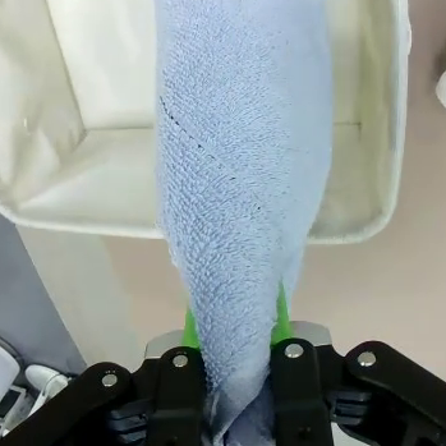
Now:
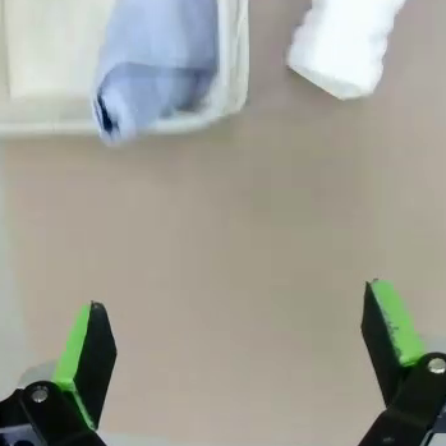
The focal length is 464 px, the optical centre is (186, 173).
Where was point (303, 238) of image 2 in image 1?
[428, 246]
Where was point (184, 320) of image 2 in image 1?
[301, 314]
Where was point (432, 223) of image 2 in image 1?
out of view
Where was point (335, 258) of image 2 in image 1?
out of view
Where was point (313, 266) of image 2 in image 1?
[435, 269]
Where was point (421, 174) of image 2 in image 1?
out of view
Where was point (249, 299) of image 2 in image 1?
[368, 297]
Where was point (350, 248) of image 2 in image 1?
out of view
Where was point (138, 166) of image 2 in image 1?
hidden
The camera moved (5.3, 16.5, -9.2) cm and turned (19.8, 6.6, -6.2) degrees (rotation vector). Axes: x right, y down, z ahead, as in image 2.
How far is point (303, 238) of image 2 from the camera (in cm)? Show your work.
In image 1: (428, 246)
Lens distortion: too large to triangulate
Depth ≈ 47.4 cm
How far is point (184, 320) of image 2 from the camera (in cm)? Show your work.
In image 1: (301, 314)
Lens distortion: too large to triangulate
Depth ≈ 52.1 cm
